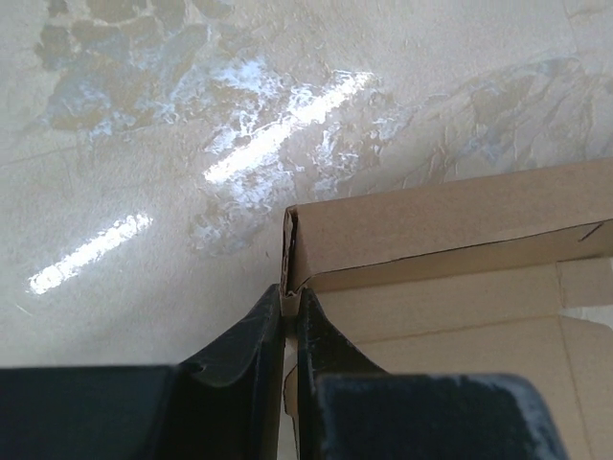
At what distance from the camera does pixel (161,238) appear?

17.4 cm

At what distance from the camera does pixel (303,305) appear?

12.1 cm

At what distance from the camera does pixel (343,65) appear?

18.5 cm

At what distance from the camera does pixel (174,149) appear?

17.4 cm

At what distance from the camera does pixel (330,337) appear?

9.3 cm

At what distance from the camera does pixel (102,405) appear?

3.1 cm

